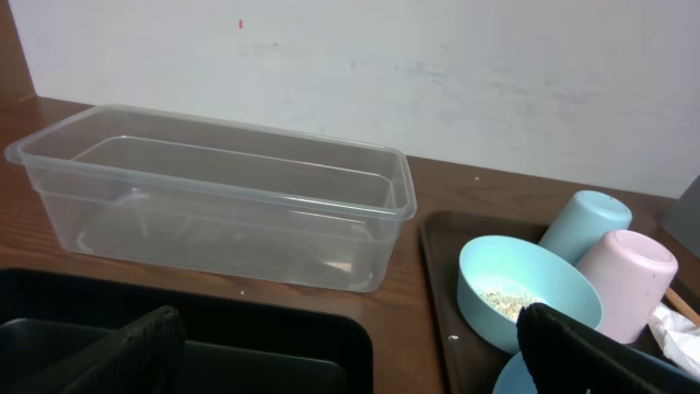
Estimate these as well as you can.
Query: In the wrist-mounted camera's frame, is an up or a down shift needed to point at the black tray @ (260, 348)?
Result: Down.
